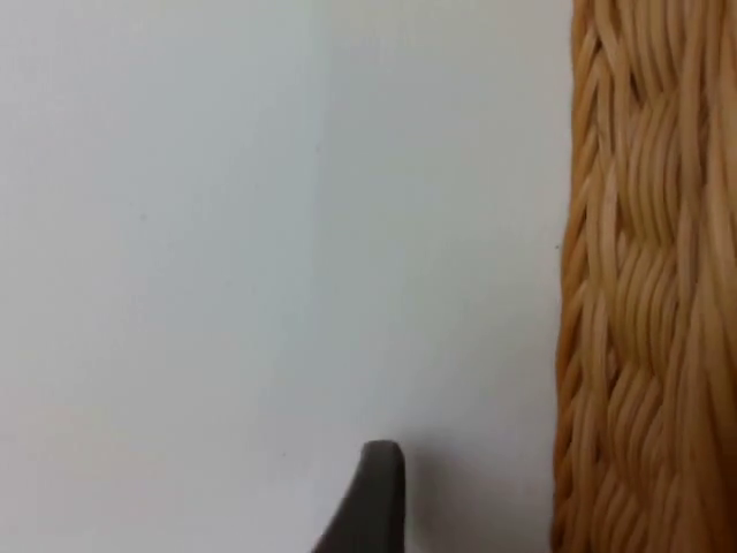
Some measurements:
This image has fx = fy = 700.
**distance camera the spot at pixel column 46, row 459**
5.0 inches

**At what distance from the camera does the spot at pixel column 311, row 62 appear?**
5.0 inches

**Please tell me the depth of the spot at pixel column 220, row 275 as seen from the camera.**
5.1 inches

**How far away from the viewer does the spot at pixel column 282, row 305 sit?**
5.2 inches

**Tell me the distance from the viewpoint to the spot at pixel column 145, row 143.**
5.0 inches

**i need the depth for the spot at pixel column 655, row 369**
4.4 inches

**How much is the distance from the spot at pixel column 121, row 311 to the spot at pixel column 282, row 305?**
1.1 inches

